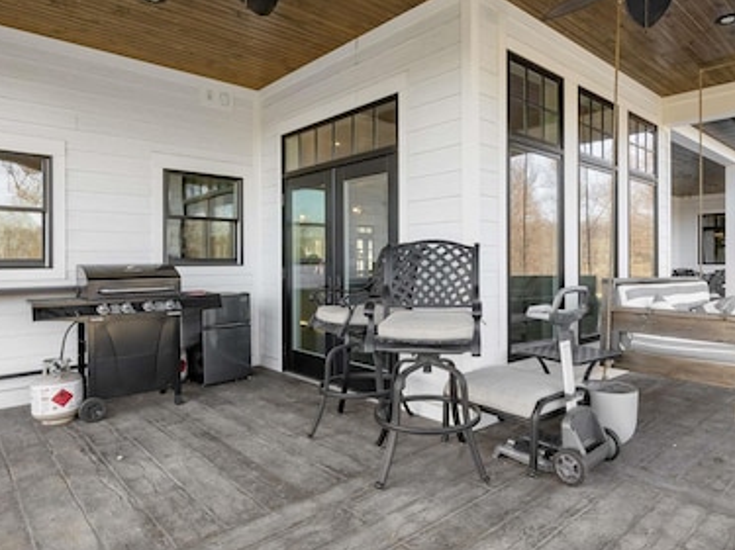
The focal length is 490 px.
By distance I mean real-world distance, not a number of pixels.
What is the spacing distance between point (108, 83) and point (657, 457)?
5.40 metres

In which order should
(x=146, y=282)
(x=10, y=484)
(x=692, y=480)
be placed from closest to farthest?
(x=692, y=480)
(x=10, y=484)
(x=146, y=282)

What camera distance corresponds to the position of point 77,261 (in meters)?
4.72

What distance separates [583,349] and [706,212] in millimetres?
11877

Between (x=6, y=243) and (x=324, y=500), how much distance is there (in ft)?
11.9

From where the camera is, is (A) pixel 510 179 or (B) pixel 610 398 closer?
(B) pixel 610 398

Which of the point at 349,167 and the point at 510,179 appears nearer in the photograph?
the point at 510,179

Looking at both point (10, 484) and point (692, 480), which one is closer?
point (692, 480)

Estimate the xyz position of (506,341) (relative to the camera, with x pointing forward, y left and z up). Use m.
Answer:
(3.73, -1.10, -0.51)

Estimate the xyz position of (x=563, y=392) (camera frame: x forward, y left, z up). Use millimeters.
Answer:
(2490, -1036, -611)

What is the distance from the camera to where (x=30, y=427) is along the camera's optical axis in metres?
3.90

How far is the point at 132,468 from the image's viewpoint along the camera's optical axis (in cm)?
303

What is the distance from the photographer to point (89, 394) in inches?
165

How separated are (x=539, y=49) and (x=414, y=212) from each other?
1769mm

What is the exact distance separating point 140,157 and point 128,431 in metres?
2.63

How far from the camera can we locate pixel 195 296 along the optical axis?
4.56 metres

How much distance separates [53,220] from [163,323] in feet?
4.36

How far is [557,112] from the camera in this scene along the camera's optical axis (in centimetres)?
422

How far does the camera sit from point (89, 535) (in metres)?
2.34

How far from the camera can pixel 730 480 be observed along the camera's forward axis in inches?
96.3

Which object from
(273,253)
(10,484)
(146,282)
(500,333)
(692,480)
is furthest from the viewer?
(273,253)

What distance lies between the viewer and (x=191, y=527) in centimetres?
234

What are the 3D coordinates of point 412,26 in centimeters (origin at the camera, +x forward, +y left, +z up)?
(376, -37, 195)
